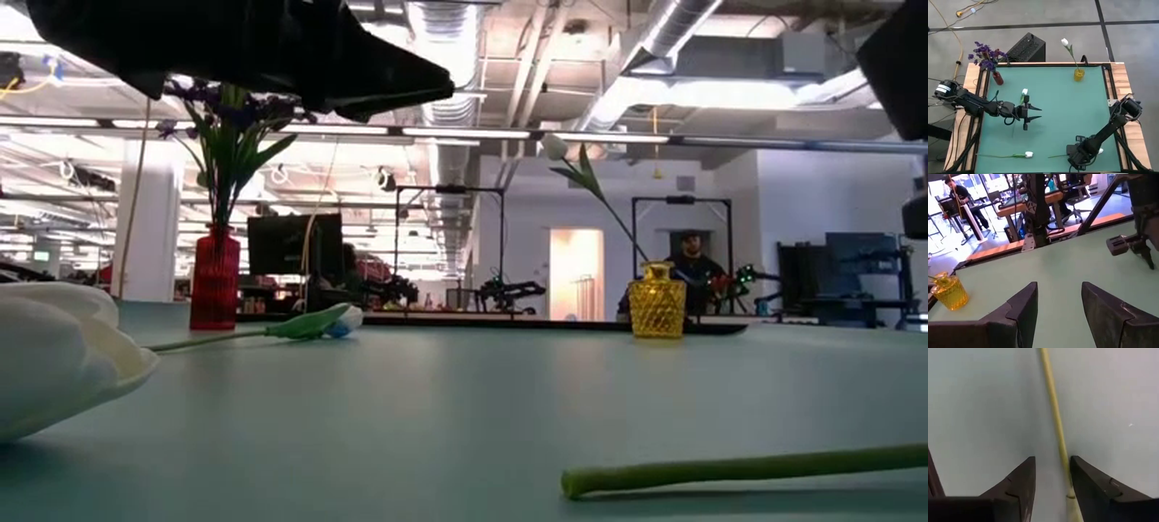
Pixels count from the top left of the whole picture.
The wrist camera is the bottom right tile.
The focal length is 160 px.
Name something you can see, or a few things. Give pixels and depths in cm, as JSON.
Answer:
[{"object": "thin pale-green flower stem", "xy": [1056, 421], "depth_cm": 10.1}]

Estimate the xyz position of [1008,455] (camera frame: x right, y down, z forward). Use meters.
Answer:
(-0.024, 0.014, 0.113)

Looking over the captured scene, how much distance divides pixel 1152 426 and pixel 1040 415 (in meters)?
0.067

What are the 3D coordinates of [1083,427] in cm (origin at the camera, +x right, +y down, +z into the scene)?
(2.5, -0.5, 10.2)

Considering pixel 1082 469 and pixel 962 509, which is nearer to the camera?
pixel 962 509

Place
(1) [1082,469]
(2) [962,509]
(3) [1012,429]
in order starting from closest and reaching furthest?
(2) [962,509], (1) [1082,469], (3) [1012,429]

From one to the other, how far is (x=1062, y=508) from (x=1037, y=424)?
0.069 m

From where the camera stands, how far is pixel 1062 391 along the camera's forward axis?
97mm

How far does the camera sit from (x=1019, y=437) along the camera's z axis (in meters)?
0.107

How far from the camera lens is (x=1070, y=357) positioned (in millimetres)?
90

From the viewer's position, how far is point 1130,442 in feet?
0.333

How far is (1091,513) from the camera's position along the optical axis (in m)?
0.076

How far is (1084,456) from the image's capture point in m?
0.108

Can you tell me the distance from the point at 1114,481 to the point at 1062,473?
45 mm

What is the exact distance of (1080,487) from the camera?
0.088 metres

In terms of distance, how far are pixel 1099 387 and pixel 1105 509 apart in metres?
0.064

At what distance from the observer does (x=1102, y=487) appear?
6.7 cm
